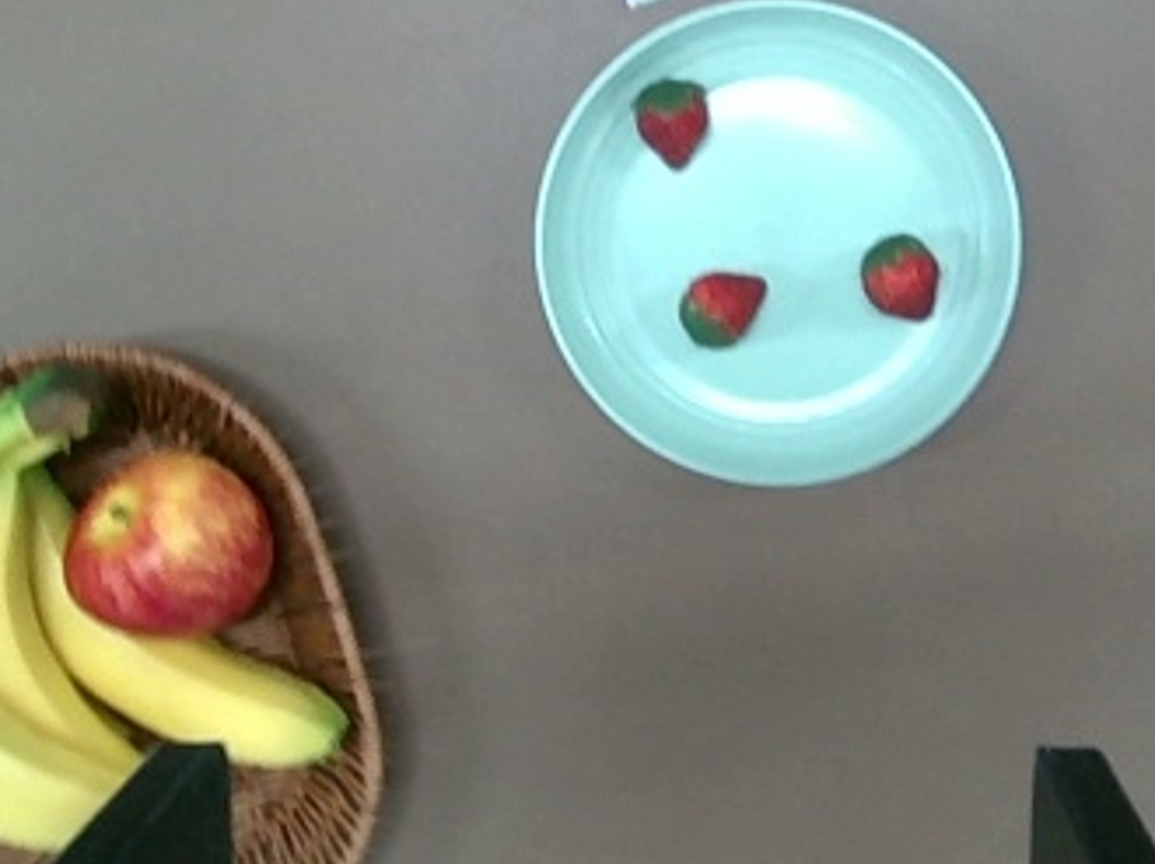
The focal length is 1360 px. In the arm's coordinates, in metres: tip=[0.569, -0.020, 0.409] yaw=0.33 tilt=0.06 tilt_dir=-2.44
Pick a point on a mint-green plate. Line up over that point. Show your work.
Mint-green plate: at (845, 141)
Going straight down, the gripper lands at: (748, 309)
Error right in the image: about 0.041 m
Error up in the image: about 0.067 m
Image right, in the arm's axes = (cos(yaw), sin(yaw)) = (cos(0.33), sin(0.33)) = (0.946, 0.324)
Image up, in the arm's axes = (-sin(yaw), cos(yaw)) = (-0.324, 0.946)
Move = error right * image right + error up * image up = 0.041 * (0.946, 0.324) + 0.067 * (-0.324, 0.946) = (0.017, 0.077) m
Goal = tip + move = (0.569, -0.020) + (0.017, 0.077) = (0.586, 0.057) m
Distance to move = sqrt(0.017^2 + 0.077^2) = 0.079 m
Already lined up (within 0.02 m)? 0.079 >= 0.02, so no
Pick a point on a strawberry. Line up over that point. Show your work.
Strawberry: at (901, 274)
Going straight down, the gripper lands at: (748, 309)
Error right in the image: about 0.061 m
Error up in the image: about 0.015 m
Image right, in the arm's axes = (cos(yaw), sin(yaw)) = (cos(0.33), sin(0.33)) = (0.946, 0.324)
Image up, in the arm's axes = (-sin(yaw), cos(yaw)) = (-0.324, 0.946)
Move = error right * image right + error up * image up = 0.061 * (0.946, 0.324) + 0.015 * (-0.324, 0.946) = (0.053, 0.034) m
Goal = tip + move = (0.569, -0.020) + (0.053, 0.034) = (0.622, 0.014) m
Distance to move = sqrt(0.053^2 + 0.034^2) = 0.063 m
Already lined up (within 0.02 m)? 0.063 >= 0.02, so no
